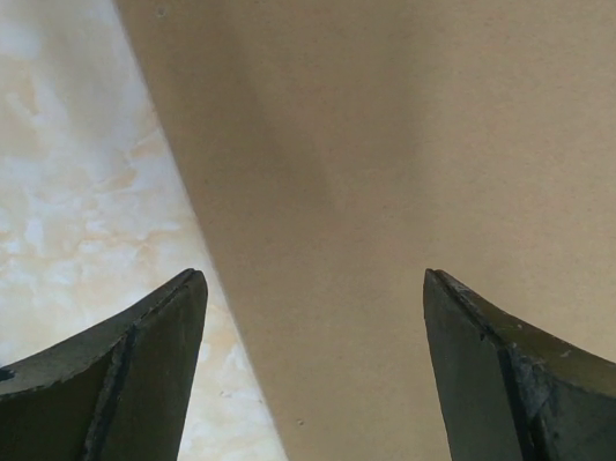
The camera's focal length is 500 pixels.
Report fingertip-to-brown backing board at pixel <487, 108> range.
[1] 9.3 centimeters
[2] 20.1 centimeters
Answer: 1
